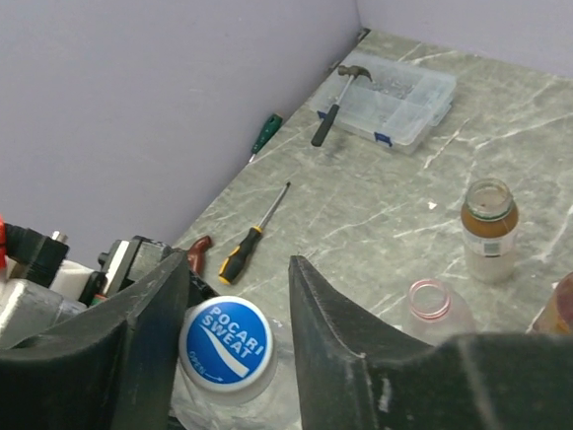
A robot computes the horizontal offset from the blue-white cap @ <226, 340> to the short bottle @ <487, 210> in image pixels, with x increasing rightward. Is that offset negative or positive?

positive

If the blue-white cap @ <226, 340> tows the short bottle @ <487, 210> behind it, which way is the pair heading in the image, left or right?

left

Looking from the bottom of the picture upward, is the blue-white cap @ <226, 340> seen later than the short bottle @ <487, 210>?

no

